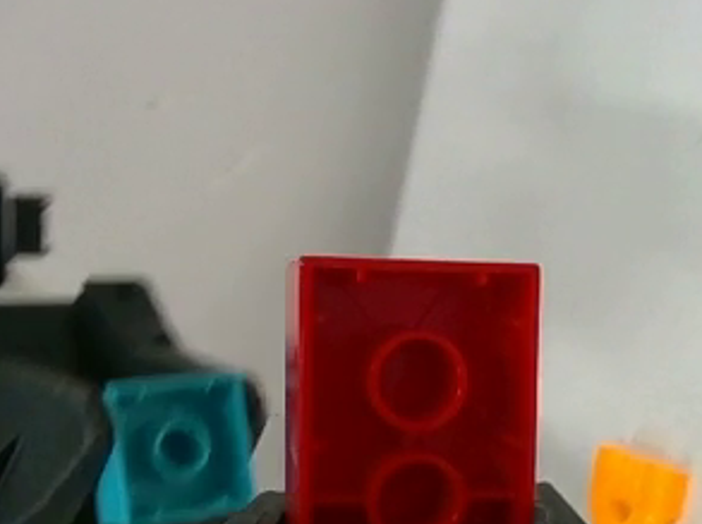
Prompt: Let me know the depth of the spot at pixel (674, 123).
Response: ~13.6 in

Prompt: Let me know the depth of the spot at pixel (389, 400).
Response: ~4.8 in

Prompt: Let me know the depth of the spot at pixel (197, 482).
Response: ~8.8 in

